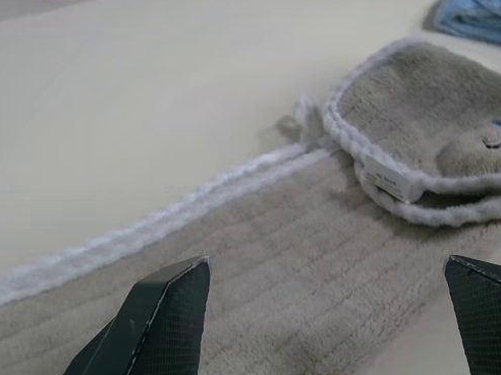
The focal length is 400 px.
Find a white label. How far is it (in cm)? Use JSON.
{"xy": [378, 173], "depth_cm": 19.5}
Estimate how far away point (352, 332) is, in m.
0.147
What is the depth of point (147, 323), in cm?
6.6
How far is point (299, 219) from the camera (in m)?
0.188
